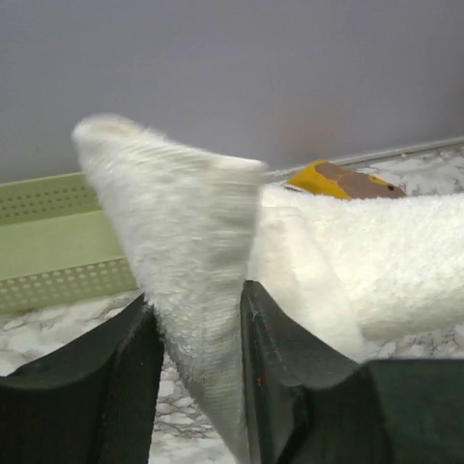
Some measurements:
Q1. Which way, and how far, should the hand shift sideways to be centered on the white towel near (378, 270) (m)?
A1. right 0.069 m

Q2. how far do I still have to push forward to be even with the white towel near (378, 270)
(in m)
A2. 0.016 m

